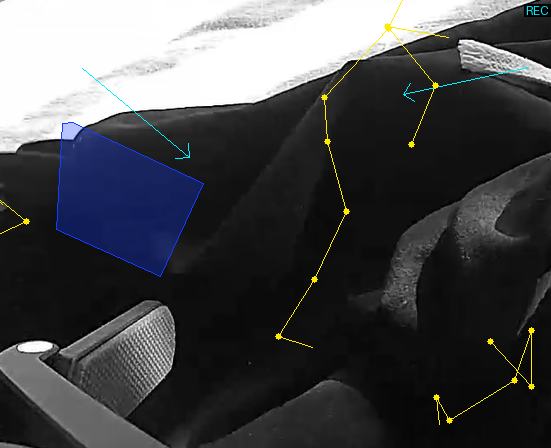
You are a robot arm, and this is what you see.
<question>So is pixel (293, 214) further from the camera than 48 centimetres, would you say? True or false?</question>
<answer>False</answer>
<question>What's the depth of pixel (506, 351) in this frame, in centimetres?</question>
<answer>Around 15.5 centimetres</answer>
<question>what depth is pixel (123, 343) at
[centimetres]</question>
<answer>Around 11.5 centimetres</answer>
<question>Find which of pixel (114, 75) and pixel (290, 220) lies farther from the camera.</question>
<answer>Pixel (114, 75)</answer>
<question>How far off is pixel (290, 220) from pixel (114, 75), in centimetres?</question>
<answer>Around 31.8 centimetres</answer>
